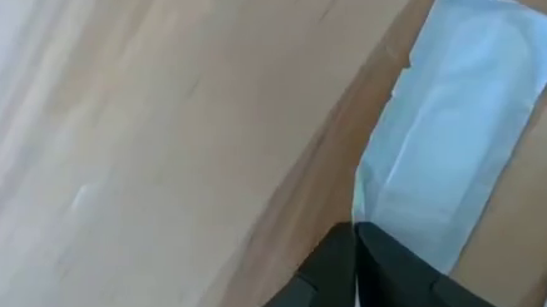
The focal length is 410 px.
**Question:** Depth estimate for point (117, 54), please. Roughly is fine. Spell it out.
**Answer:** Eleven centimetres

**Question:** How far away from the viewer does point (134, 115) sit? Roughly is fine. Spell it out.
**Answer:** Eleven centimetres

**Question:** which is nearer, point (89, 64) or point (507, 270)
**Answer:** Point (507, 270)

